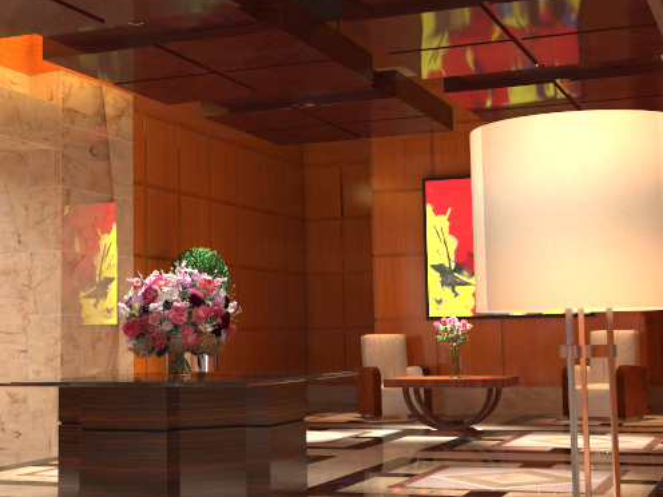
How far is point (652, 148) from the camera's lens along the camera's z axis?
1689mm

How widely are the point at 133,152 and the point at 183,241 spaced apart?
6.32 feet

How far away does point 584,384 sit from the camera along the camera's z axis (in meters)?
1.78

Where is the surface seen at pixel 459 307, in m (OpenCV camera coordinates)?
(1.53, 0.71, 14.33)

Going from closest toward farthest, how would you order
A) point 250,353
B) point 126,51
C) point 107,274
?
point 126,51, point 107,274, point 250,353

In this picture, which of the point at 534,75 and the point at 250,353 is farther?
the point at 250,353

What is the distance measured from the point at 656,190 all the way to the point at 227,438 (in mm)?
4835

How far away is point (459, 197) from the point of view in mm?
14412

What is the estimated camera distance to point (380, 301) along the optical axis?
48.4 ft

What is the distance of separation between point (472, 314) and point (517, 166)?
1266 cm

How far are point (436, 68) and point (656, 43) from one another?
1.88m

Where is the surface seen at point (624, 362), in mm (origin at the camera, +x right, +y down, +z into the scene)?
(3198, 1244, 13065)

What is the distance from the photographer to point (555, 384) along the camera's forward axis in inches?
549

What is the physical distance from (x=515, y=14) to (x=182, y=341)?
12.3 feet

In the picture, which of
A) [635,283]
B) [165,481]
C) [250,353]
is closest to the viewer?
[635,283]

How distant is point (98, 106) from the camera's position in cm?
1163

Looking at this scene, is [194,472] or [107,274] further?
[107,274]

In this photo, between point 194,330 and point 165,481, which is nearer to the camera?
point 165,481

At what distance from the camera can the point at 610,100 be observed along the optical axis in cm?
1205

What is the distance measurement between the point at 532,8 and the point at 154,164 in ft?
19.5

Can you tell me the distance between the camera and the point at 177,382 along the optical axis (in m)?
5.89

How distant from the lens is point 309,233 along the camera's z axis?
17511mm

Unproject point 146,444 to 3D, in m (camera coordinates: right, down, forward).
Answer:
(-0.95, 1.00, 6.09)
